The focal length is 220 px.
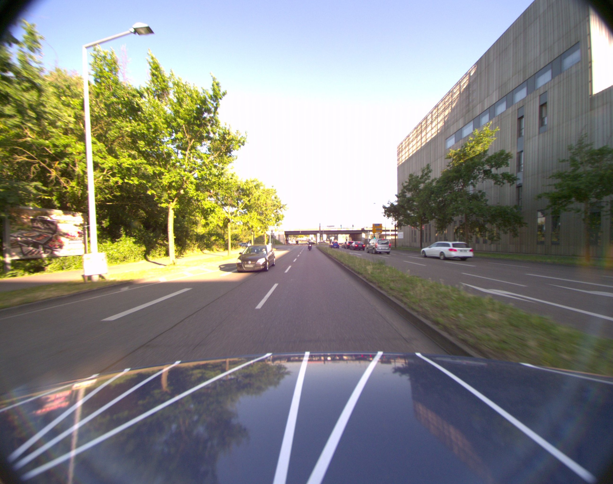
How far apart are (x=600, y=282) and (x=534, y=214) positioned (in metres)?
20.0

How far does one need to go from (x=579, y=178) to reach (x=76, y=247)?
3314cm

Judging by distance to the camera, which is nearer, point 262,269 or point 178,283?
point 178,283

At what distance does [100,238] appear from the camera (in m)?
17.5

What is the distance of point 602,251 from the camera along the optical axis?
1770cm

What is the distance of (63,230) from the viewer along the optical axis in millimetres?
13472

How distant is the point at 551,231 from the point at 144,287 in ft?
110

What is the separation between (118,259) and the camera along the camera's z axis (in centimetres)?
1580

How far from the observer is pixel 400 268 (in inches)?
471

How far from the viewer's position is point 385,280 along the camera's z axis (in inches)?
289

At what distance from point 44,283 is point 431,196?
101 ft

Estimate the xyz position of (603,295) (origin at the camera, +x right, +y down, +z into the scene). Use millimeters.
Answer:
(8665, 1485, 6295)

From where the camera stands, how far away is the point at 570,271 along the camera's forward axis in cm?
1182

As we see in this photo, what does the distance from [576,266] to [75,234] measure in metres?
31.4

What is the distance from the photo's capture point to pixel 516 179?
21.0m

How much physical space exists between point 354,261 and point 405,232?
4559 centimetres

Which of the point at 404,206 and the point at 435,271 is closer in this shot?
the point at 435,271

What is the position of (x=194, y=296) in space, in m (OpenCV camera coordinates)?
(-3.70, 1.69, 7.00)

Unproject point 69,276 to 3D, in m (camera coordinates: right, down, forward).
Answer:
(-11.95, 1.62, 10.78)

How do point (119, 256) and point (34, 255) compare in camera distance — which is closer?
point (34, 255)

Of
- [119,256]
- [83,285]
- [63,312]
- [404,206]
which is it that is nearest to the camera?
[63,312]

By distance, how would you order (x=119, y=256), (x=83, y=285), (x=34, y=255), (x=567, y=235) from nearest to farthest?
(x=83, y=285)
(x=34, y=255)
(x=119, y=256)
(x=567, y=235)

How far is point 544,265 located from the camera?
14448 mm
